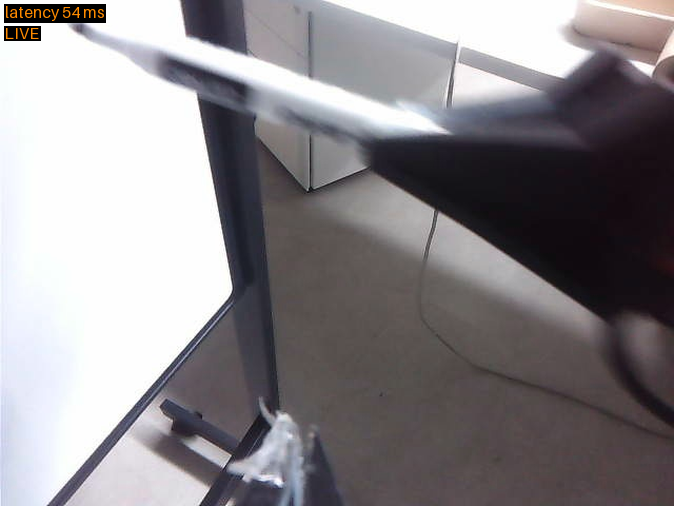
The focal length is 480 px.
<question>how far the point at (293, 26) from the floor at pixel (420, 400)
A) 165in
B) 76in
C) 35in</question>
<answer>C) 35in</answer>
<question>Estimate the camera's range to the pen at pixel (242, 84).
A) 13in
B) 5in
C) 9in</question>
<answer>B) 5in</answer>
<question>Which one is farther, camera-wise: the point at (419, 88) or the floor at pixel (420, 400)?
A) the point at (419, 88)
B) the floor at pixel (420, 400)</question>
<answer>A) the point at (419, 88)</answer>
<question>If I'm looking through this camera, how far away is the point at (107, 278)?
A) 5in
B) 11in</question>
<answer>B) 11in</answer>
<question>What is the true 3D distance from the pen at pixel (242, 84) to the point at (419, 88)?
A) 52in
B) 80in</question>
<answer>A) 52in</answer>
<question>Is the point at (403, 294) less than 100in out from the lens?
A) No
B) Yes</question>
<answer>B) Yes</answer>
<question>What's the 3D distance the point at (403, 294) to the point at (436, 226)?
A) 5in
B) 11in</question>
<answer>B) 11in</answer>
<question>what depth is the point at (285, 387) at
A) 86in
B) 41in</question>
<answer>B) 41in</answer>
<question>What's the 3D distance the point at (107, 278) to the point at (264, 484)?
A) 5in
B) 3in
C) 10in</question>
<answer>C) 10in</answer>
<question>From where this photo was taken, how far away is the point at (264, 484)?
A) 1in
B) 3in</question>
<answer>B) 3in</answer>
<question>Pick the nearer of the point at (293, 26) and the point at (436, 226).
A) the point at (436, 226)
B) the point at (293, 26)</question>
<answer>B) the point at (293, 26)</answer>
